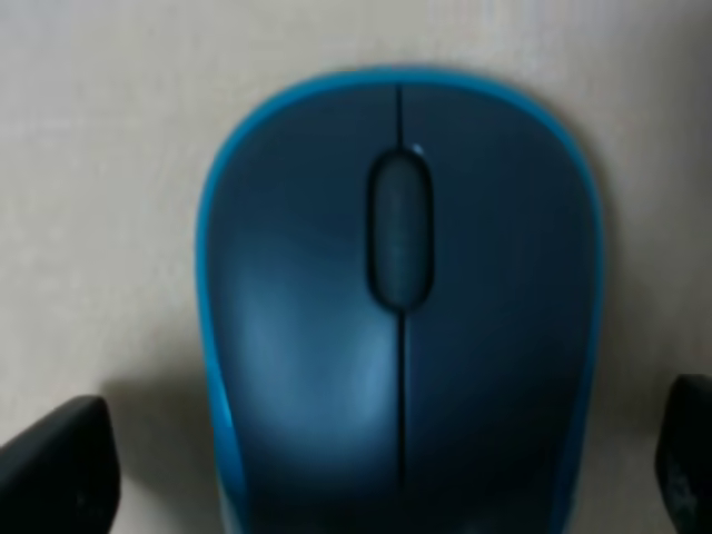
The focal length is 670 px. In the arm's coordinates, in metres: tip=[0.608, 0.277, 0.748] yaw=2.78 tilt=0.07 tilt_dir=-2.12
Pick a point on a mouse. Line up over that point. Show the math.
Mouse: at (398, 241)
Where the gripper would land: (380, 435)
Gap right in the picture ~ 0.002 m
Gap up in the picture ~ 0.042 m
Picture right, in the arm's axes = (cos(yaw), sin(yaw)) = (cos(2.78), sin(2.78)) = (-0.935, 0.354)
Picture up, in the arm's axes = (-sin(yaw), cos(yaw)) = (-0.354, -0.935)
Move = gap right * picture right + gap up * picture up = 0.002 * (-0.935, 0.354) + 0.042 * (-0.354, -0.935) = (-0.017, -0.039) m
New position = tip + move = (0.608, 0.277) + (-0.017, -0.039) = (0.591, 0.238) m
Distance to move = sqrt((-0.017)**2 + (-0.039)**2) = 0.043 m
Already lined up (within 0.02 m)? 0.043 >= 0.02, so no
